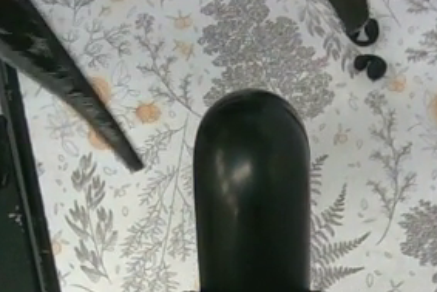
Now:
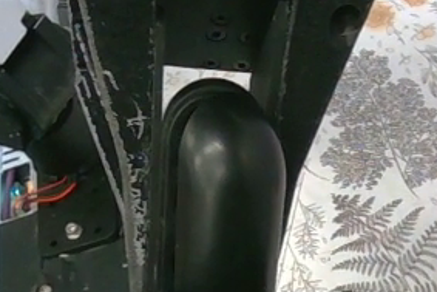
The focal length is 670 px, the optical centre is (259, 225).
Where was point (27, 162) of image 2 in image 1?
out of view
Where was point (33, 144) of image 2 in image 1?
out of view
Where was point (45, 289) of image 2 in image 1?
out of view
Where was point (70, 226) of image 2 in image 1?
out of view
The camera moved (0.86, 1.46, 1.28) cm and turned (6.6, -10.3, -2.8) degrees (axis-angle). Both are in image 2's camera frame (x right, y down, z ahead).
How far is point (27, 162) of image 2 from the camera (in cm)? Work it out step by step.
In image 1: out of view, so can't triangulate
Depth ≈ 62.0 cm
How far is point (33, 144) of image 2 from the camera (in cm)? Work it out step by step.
In image 1: out of view, so can't triangulate
Depth ≈ 53.9 cm
